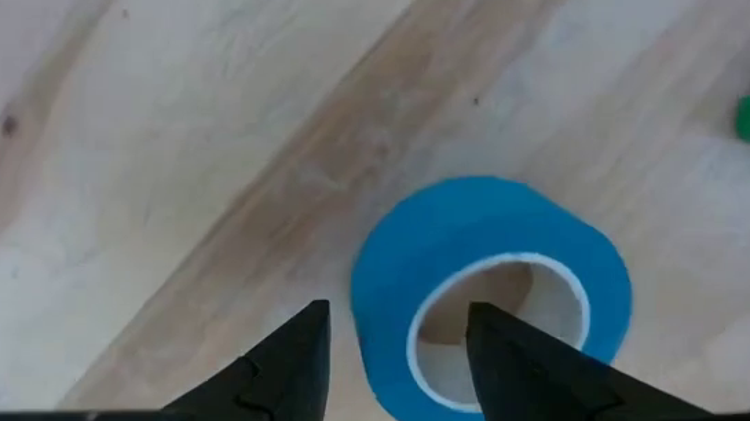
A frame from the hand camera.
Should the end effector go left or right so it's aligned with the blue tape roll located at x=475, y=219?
right
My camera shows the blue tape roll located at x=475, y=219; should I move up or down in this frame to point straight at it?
up
